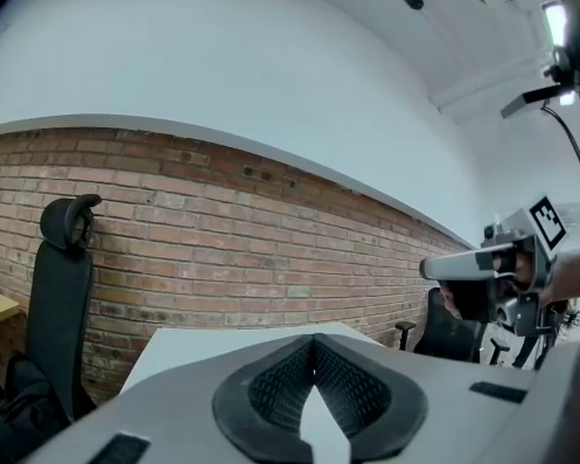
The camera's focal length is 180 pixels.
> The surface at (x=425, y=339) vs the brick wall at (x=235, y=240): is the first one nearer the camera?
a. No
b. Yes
a
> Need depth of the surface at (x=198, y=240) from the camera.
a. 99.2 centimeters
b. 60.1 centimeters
b
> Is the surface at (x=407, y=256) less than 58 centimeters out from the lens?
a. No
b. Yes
a
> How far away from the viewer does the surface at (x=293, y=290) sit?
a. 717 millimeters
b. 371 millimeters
a
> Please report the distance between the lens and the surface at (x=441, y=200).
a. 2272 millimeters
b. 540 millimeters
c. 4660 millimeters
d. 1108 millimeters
d
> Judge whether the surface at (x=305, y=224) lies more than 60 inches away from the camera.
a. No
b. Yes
a
